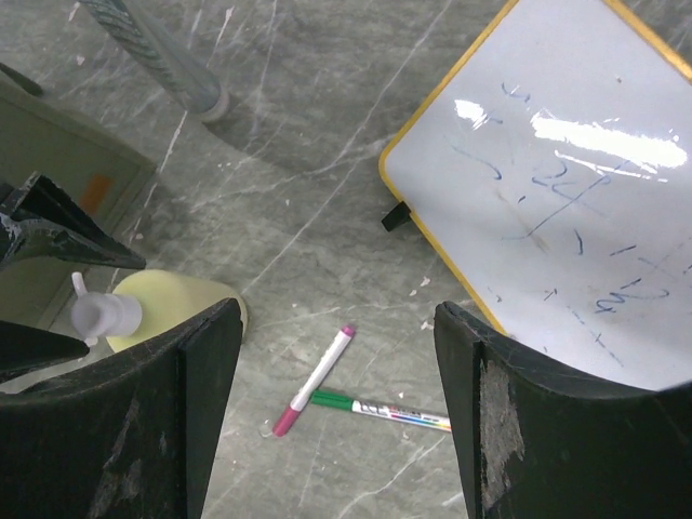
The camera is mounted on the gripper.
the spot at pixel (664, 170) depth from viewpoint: 27.0 centimetres
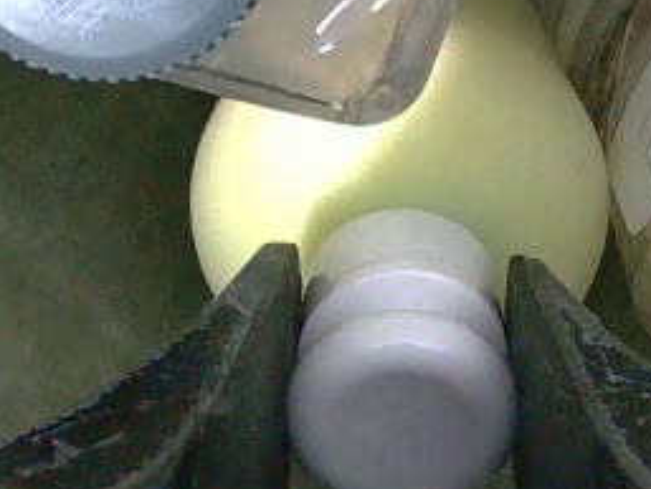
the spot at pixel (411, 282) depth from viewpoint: 12.8 centimetres
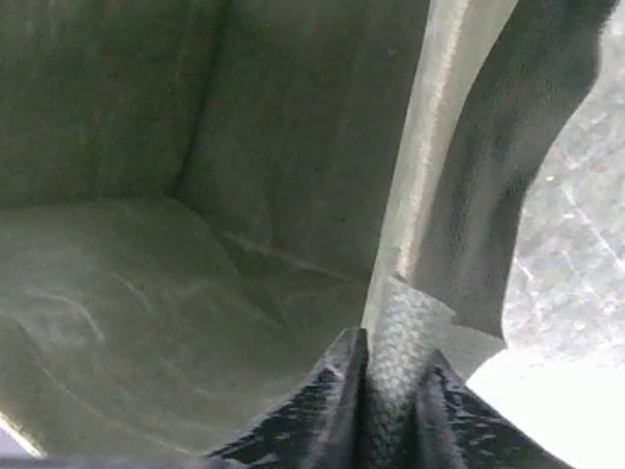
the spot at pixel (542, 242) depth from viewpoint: 38.5 centimetres
